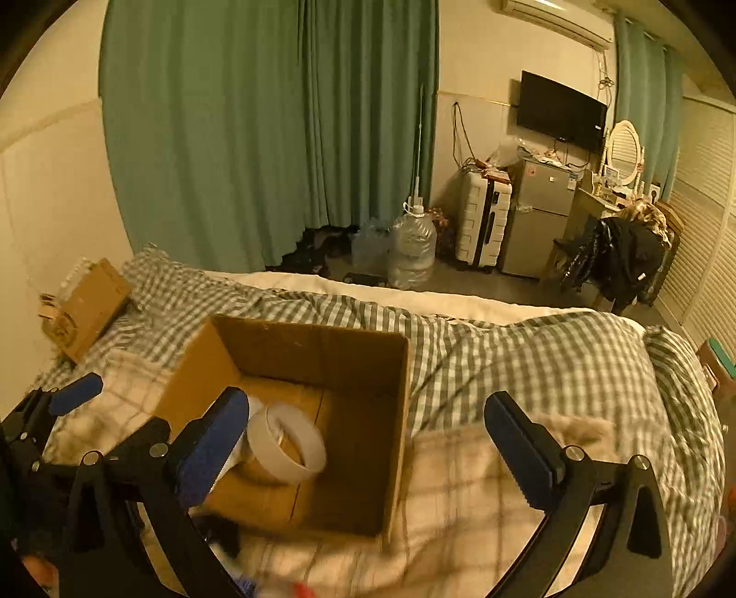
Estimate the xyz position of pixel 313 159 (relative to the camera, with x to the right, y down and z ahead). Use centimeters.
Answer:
(-40.5, -111.3, 188.4)

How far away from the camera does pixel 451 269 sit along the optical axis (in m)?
1.819

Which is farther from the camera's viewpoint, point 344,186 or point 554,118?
point 344,186

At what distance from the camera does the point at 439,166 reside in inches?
71.68

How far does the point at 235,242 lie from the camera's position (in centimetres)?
125.8

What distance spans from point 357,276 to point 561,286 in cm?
116.7

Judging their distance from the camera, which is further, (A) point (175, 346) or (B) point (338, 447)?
(A) point (175, 346)

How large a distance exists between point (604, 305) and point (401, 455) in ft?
4.572

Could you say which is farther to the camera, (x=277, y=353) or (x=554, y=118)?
(x=554, y=118)

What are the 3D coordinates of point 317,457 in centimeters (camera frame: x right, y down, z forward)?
(-5.2, 15.1, 25.9)

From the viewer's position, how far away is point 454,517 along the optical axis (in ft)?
0.657

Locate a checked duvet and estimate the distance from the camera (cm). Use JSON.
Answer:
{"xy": [529, 349], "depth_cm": 31.9}

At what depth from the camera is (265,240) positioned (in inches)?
62.14

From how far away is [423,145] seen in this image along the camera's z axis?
177.6 centimetres

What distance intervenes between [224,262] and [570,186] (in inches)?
79.78

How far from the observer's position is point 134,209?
0.623 m

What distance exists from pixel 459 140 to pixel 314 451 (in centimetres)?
204.9

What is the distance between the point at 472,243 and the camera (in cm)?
169.2
